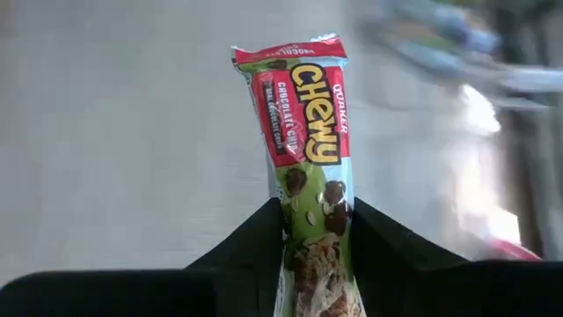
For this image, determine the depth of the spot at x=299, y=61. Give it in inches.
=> Approximately 3.6 in.
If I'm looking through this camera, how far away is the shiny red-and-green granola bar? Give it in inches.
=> Its depth is about 3.5 in.
